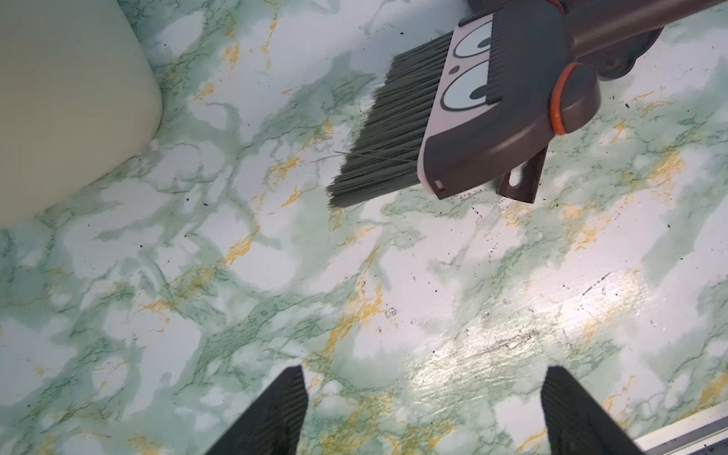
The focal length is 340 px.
<question>How much farther from the viewer is the spot at column 169, row 94 than the spot at column 264, row 425? Use a full sentence.</question>
<answer>The depth gap between the spot at column 264, row 425 and the farther spot at column 169, row 94 is 7.8 in.</answer>
<question>Give the depth of the spot at column 398, row 214 relative to the camera. Use a full sentence.</question>
<answer>The spot at column 398, row 214 sits 10.3 in from the camera.</answer>
<question>Could you check if the spot at column 555, row 283 is closer to the camera than 20 in?</question>
<answer>yes</answer>
<question>How far does the spot at column 285, row 233 lie from the point of view of this shot? Use a full sentence.</question>
<answer>From the look of it, the spot at column 285, row 233 is 10.9 in from the camera.</answer>
<question>If you stretched a string from the spot at column 555, row 283 straight to the spot at column 285, row 233, how long would it be? Use a full sentence.</question>
<answer>The real-world distance between the spot at column 555, row 283 and the spot at column 285, row 233 is approximately 8.4 in.</answer>
<question>Measure how far the spot at column 686, row 405 and the spot at column 398, row 214 are from each other. Use a full sentence.</question>
<answer>From the spot at column 686, row 405 to the spot at column 398, row 214 it is 10.6 in.</answer>
<question>Measure how far the spot at column 264, row 425 and the spot at column 169, row 94 are from each other. Use a full sentence.</question>
<answer>The distance separating the spot at column 264, row 425 and the spot at column 169, row 94 is roughly 10.7 in.</answer>
